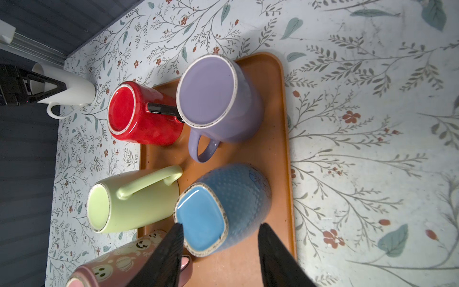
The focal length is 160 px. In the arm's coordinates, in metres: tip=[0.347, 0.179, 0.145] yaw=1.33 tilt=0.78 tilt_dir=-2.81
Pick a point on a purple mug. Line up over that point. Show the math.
Purple mug: at (219, 99)
Where the gripper would land: (245, 213)
Gap right in the image ~ -0.023 m
Gap up in the image ~ 0.096 m
Image right, in the arm's axes = (cos(yaw), sin(yaw)) = (cos(1.33), sin(1.33)) = (0.238, 0.971)
Image up, in the arm's axes = (-sin(yaw), cos(yaw)) = (-0.971, 0.238)
Move = gap right * image right + gap up * image up = -0.023 * (0.238, 0.971) + 0.096 * (-0.971, 0.238) = (-0.099, 0.001) m
Target = tip + move = (0.347, 0.179) + (-0.099, 0.001) = (0.248, 0.180) m
Distance to move = sqrt((-0.099)**2 + 0.001**2) = 0.099 m
Lined up before moving (within 0.02 m)? 0.099 >= 0.02, so no
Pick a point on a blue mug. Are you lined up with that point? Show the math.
Blue mug: at (223, 205)
Where the gripper would land: (245, 213)
Gap right in the image ~ -0.011 m
Gap up in the image ~ 0.008 m
Image right, in the arm's axes = (cos(yaw), sin(yaw)) = (cos(1.33), sin(1.33)) = (0.238, 0.971)
Image up, in the arm's axes = (-sin(yaw), cos(yaw)) = (-0.971, 0.238)
Move = gap right * image right + gap up * image up = -0.011 * (0.238, 0.971) + 0.008 * (-0.971, 0.238) = (-0.010, -0.009) m
Target = tip + move = (0.347, 0.179) + (-0.010, -0.009) = (0.337, 0.170) m
Distance to move = sqrt((-0.010)**2 + (-0.009)**2) = 0.013 m
Lined up (within 0.02 m)? 0.013 < 0.02, so yes
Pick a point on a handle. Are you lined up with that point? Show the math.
Handle: at (169, 173)
Where the gripper would land: (245, 213)
Gap right in the image ~ -0.124 m
Gap up in the image ~ 0.027 m
Image right, in the arm's axes = (cos(yaw), sin(yaw)) = (cos(1.33), sin(1.33)) = (0.238, 0.971)
Image up, in the arm's axes = (-sin(yaw), cos(yaw)) = (-0.971, 0.238)
Move = gap right * image right + gap up * image up = -0.124 * (0.238, 0.971) + 0.027 * (-0.971, 0.238) = (-0.056, -0.114) m
Target = tip + move = (0.347, 0.179) + (-0.056, -0.114) = (0.291, 0.065) m
Distance to move = sqrt((-0.056)**2 + (-0.114)**2) = 0.127 m
Lined up (within 0.02 m)? 0.127 >= 0.02, so no
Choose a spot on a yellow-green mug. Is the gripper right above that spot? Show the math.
Yellow-green mug: at (131, 199)
Where the gripper would land: (245, 213)
Gap right in the image ~ -0.152 m
Gap up in the image ~ -0.002 m
Image right, in the arm's axes = (cos(yaw), sin(yaw)) = (cos(1.33), sin(1.33)) = (0.238, 0.971)
Image up, in the arm's axes = (-sin(yaw), cos(yaw)) = (-0.971, 0.238)
Move = gap right * image right + gap up * image up = -0.152 * (0.238, 0.971) + (-0.002) * (-0.971, 0.238) = (-0.034, -0.148) m
Target = tip + move = (0.347, 0.179) + (-0.034, -0.148) = (0.313, 0.031) m
Distance to move = sqrt((-0.034)**2 + (-0.148)**2) = 0.152 m
Lined up (within 0.02 m)? 0.152 >= 0.02, so no
